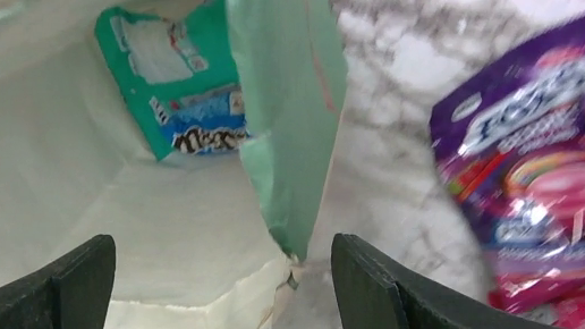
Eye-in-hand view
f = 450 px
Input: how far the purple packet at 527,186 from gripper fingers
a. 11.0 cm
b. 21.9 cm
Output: b
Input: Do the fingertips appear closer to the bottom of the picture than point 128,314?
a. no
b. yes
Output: a
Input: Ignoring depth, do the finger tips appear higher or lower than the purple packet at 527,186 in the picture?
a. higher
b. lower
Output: b
